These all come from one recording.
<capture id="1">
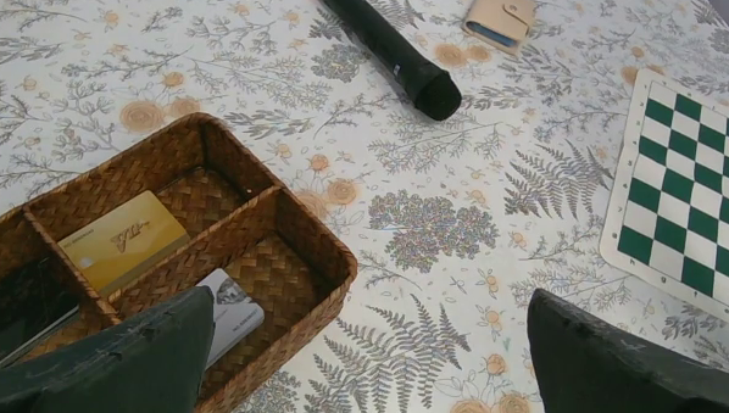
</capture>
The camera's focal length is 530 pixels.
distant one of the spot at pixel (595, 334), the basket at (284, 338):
The basket at (284, 338)
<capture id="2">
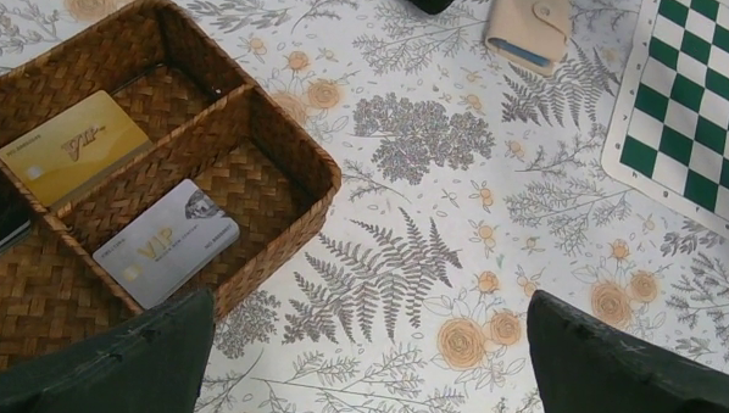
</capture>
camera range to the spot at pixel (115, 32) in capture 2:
36 centimetres
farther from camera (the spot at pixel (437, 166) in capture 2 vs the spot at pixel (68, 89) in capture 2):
The spot at pixel (437, 166) in capture 2
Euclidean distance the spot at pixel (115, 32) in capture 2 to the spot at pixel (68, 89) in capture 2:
5 centimetres
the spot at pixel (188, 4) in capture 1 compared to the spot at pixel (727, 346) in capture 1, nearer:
The spot at pixel (727, 346) in capture 1
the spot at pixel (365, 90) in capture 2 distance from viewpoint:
47 centimetres
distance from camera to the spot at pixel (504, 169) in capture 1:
56 centimetres
